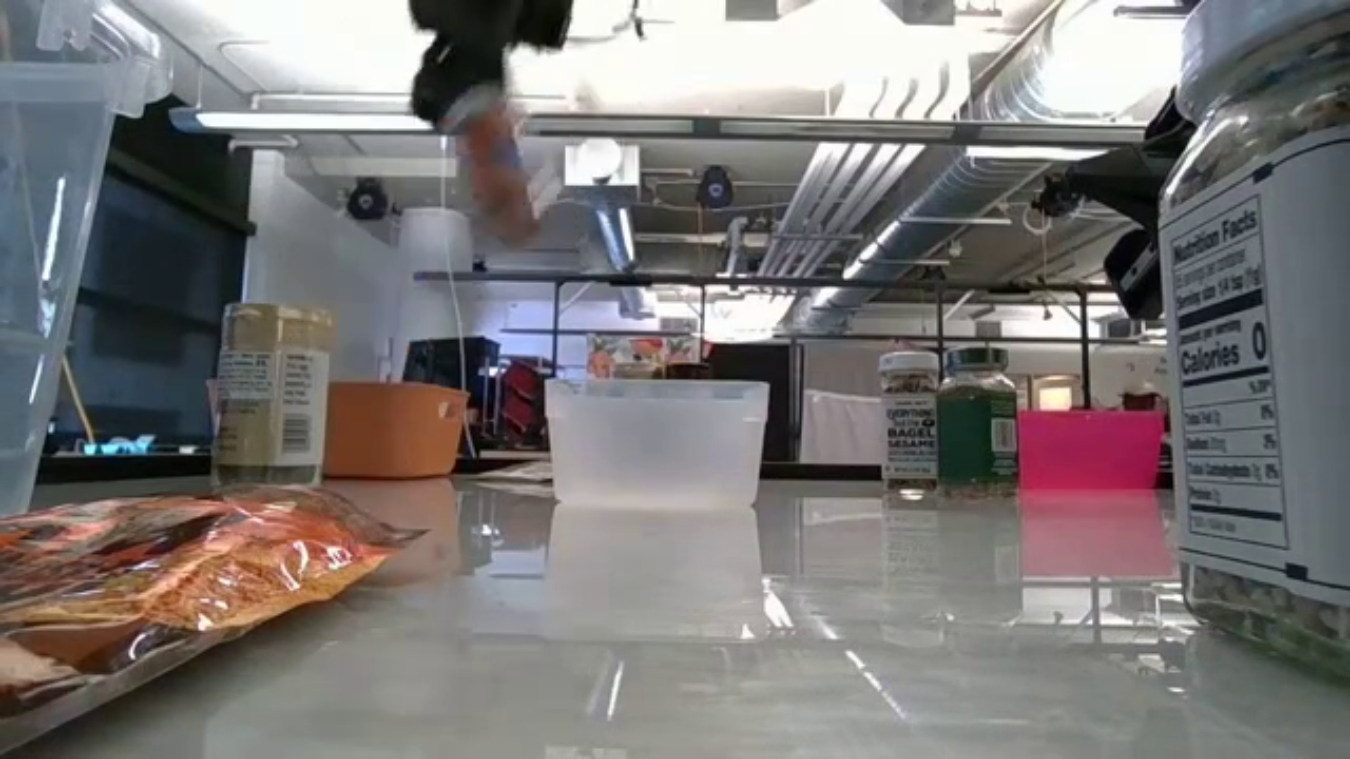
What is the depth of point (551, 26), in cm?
50.2
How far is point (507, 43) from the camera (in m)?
0.415
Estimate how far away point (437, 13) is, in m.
0.465
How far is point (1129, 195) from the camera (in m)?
0.381
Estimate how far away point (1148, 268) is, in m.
0.436
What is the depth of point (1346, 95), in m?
0.313
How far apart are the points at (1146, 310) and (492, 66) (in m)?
0.455
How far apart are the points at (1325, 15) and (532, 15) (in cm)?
44.8
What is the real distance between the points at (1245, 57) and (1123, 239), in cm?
11.4
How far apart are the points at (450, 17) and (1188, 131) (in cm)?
45.2
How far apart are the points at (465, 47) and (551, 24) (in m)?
0.068
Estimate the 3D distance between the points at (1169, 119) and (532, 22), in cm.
43.0
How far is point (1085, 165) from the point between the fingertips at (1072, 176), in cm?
0.8
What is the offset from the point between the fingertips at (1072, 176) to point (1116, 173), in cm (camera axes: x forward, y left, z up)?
-1.3, -1.7, -0.3
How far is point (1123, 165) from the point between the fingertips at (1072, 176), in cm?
2.4
